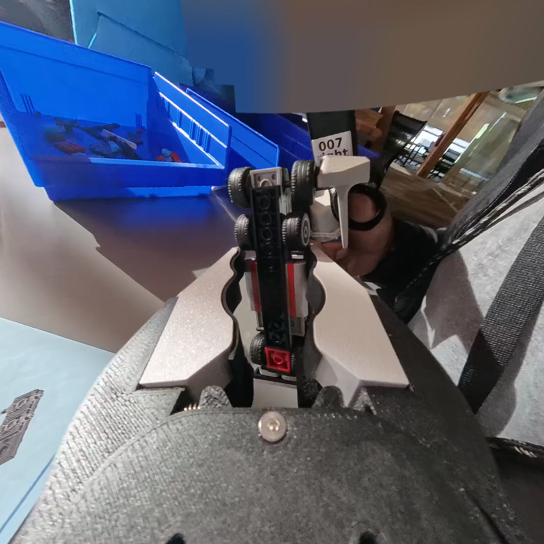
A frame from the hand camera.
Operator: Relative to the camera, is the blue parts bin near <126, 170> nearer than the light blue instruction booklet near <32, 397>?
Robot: no
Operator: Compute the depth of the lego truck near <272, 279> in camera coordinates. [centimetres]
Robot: 12.0
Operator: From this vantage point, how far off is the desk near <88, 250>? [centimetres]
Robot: 21.2
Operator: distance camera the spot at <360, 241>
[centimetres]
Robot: 20.8
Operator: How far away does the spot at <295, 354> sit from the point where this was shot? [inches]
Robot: 4.9
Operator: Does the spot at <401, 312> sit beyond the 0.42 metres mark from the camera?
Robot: no
